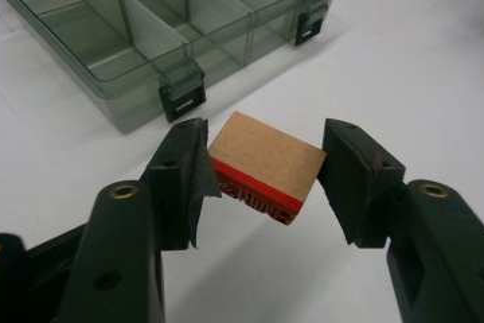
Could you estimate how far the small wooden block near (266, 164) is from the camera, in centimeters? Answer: 9.9 cm
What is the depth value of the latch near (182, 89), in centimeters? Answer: 15.7 cm
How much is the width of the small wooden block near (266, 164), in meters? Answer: 0.037 m
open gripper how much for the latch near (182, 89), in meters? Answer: 0.025 m
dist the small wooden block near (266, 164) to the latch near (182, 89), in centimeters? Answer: 8.1 cm
